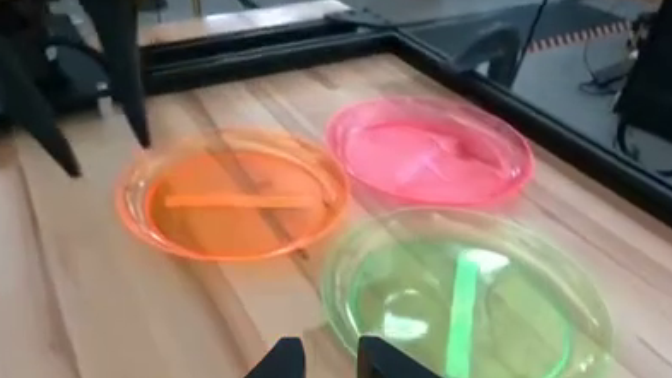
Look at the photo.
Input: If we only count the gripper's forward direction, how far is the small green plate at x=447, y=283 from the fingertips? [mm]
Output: 210 millimetres
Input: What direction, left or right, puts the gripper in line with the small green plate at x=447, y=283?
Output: right
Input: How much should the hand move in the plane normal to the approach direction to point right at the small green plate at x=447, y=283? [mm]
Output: right: 86 millimetres and down: 73 millimetres
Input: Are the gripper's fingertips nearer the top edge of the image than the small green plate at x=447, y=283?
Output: no
